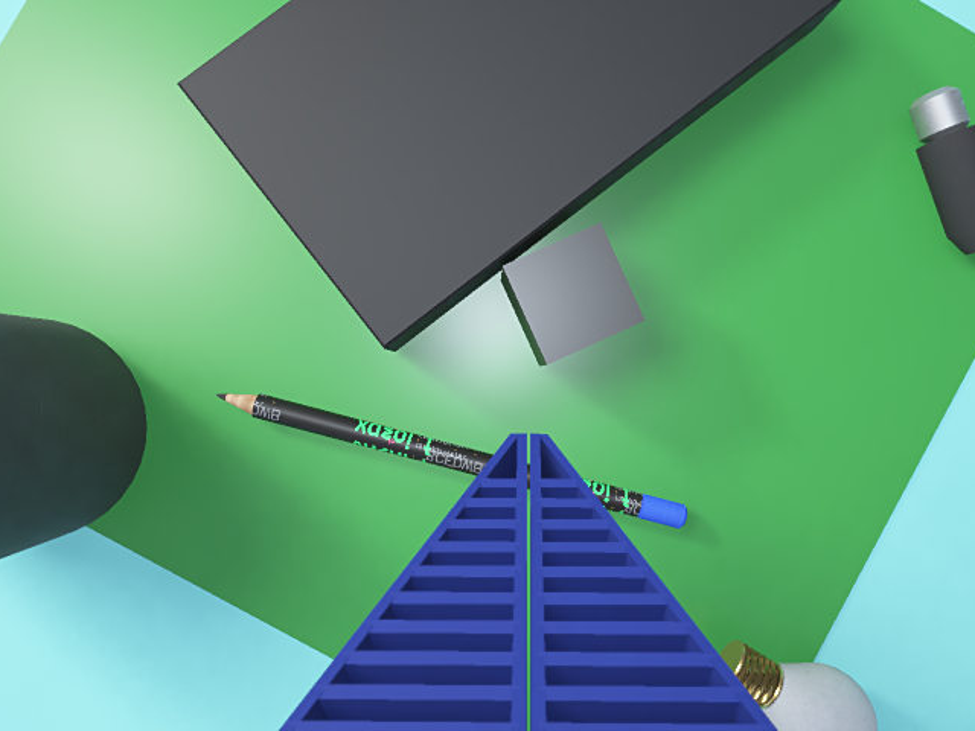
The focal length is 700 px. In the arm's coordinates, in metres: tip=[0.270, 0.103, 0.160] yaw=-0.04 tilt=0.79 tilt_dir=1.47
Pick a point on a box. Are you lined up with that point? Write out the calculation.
Box: pixel (466, 124)
Where the gripper would land if it went straight down: (514, 429)
Gap right in the picture ≈ -0.014 m
Gap up in the picture ≈ 0.084 m
Picture right, in the arm's axes = (cos(yaw), sin(yaw)) = (cos(-0.04), sin(-0.04)) = (0.999, -0.040)
Picture up, in the arm's axes = (-sin(yaw), cos(yaw)) = (0.040, 0.999)
Move = gap right × picture right + gap up × picture up = -0.014 × (0.999, -0.040) + 0.084 × (0.040, 0.999) = (-0.011, 0.084) m
New position = tip + move = (0.270, 0.103) + (-0.011, 0.084) = (0.259, 0.187) m
Length of the move = √((-0.011)² + 0.084²) = 0.085 m
Lined up (within 0.02 m)? 0.085 ≥ 0.02, so no
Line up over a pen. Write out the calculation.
Pen: pixel (434, 451)
Where the gripper would land if it went straight down: (514, 429)
Gap right in the picture ≈ -0.024 m
Gap up in the picture ≈ -0.006 m
Picture right, in the arm's axes = (cos(yaw), sin(yaw)) = (cos(-0.04), sin(-0.04)) = (0.999, -0.040)
Picture up, in the arm's axes = (-sin(yaw), cos(yaw)) = (0.040, 0.999)
Move = gap right × picture right + gap up × picture up = -0.024 × (0.999, -0.040) + (-0.006) × (0.040, 0.999) = (-0.024, -0.005) m
New position = tip + move = (0.270, 0.103) + (-0.024, -0.005) = (0.246, 0.098) m
Length of the move = √((-0.024)² + (-0.005)²) = 0.025 m
Lined up already (within 0.02 m)? 0.025 ≥ 0.02, so no
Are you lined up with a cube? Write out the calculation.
Cube: pixel (570, 294)
Where the gripper would land if it went straight down: (514, 429)
Gap right in the picture ≈ 0.014 m
Gap up in the picture ≈ 0.038 m
Picture right, in the arm's axes = (cos(yaw), sin(yaw)) = (cos(-0.04), sin(-0.04)) = (0.999, -0.040)
Picture up, in the arm's axes = (-sin(yaw), cos(yaw)) = (0.040, 0.999)
Move = gap right × picture right + gap up × picture up = 0.014 × (0.999, -0.040) + 0.038 × (0.040, 0.999) = (0.016, 0.037) m
New position = tip + move = (0.270, 0.103) + (0.016, 0.037) = (0.286, 0.140) m
Length of the move = √(0.016² + 0.037²) = 0.040 m
Lined up (within 0.02 m)? 0.040 ≥ 0.02, so no
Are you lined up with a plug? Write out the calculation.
Plug: pixel (960, 172)
Where the gripper would land if it went straight down: (514, 429)
Gap right in the picture ≈ 0.130 m
Gap up in the picture ≈ 0.075 m
Picture right, in the arm's axes = (cos(yaw), sin(yaw)) = (cos(-0.04), sin(-0.04)) = (0.999, -0.040)
Picture up, in the arm's axes = (-sin(yaw), cos(yaw)) = (0.040, 0.999)
Move = gap right × picture right + gap up × picture up = 0.130 × (0.999, -0.040) + 0.075 × (0.040, 0.999) = (0.133, 0.070) m
New position = tip + move = (0.270, 0.103) + (0.133, 0.070) = (0.403, 0.173) m
Length of the move = √(0.133² + 0.070²) = 0.150 m
Lined up (within 0.02 m)? 0.150 ≥ 0.02, so no
